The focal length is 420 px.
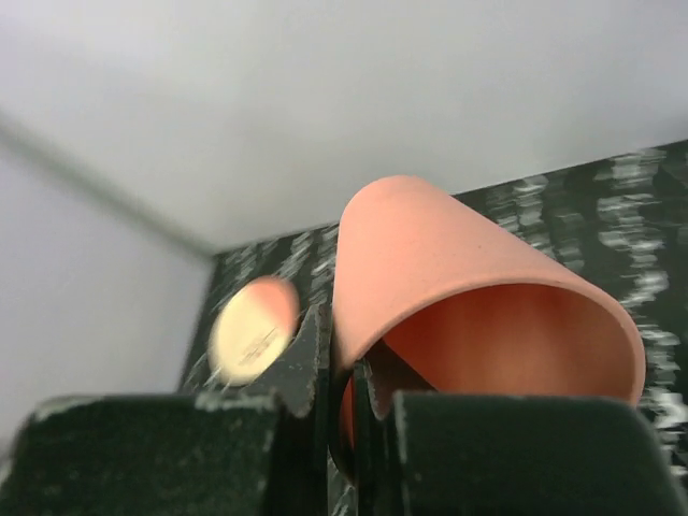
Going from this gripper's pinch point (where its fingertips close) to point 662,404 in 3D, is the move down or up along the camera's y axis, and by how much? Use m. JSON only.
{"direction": "down", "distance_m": 0.134}

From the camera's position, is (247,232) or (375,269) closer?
(375,269)

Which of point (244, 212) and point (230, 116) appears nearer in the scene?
point (230, 116)

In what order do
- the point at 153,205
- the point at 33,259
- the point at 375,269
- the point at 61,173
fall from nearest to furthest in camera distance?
the point at 375,269
the point at 33,259
the point at 61,173
the point at 153,205

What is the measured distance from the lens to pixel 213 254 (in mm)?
1033

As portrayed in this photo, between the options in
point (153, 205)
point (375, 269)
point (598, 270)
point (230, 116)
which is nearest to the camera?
point (375, 269)

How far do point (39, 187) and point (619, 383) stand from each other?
2.959 feet

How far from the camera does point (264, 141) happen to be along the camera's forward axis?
0.67 m

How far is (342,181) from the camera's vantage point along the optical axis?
73.7cm

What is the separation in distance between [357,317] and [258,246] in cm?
87.2

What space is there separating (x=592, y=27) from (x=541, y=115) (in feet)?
0.42

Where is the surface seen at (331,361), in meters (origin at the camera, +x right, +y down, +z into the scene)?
(-0.004, 0.026, 0.110)

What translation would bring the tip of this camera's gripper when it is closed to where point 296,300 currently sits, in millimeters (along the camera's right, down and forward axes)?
(-98, 53, 663)

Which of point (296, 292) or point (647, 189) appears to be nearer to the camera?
point (647, 189)

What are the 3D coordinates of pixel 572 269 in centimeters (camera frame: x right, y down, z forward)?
(30.2, 0.9, 56.3)

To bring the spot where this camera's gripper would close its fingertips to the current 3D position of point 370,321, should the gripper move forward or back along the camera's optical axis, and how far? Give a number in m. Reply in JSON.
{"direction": "back", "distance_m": 0.050}

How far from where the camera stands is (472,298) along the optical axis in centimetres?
17.5

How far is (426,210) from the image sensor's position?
14.7 cm

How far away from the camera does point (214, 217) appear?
895 millimetres

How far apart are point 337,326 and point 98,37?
596 millimetres

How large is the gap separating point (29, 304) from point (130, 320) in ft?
0.59

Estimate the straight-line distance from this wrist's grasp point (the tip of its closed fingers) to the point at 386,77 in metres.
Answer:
0.47

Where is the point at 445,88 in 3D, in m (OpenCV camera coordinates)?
(0.125, -0.224, 0.539)

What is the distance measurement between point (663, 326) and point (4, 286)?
945 mm

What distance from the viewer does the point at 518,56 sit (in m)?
0.49

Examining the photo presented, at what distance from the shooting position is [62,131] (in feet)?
2.27

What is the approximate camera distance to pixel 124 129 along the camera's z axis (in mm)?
672
